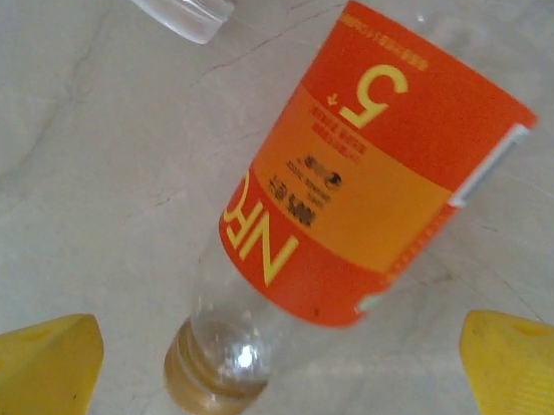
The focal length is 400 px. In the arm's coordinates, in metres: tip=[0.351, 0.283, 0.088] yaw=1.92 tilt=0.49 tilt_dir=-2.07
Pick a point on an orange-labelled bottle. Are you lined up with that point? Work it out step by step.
Orange-labelled bottle: pixel (358, 173)
Where the gripper would land: (297, 308)
Error right in the image ≈ 0.017 m
Error up in the image ≈ 0.037 m
Image right, in the arm's axes = (cos(yaw), sin(yaw)) = (cos(1.92), sin(1.92)) = (-0.342, 0.940)
Image up, in the arm's axes = (-sin(yaw), cos(yaw)) = (-0.940, -0.342)
Move = error right × image right + error up × image up = 0.017 × (-0.342, 0.940) + 0.037 × (-0.940, -0.342) = (-0.041, 0.003) m
Goal = tip + move = (0.351, 0.283) + (-0.041, 0.003) = (0.310, 0.286) m
Distance to move = √((-0.041)² + 0.003²) = 0.041 m
Lined up (within 0.02 m)? 0.041 ≥ 0.02, so no
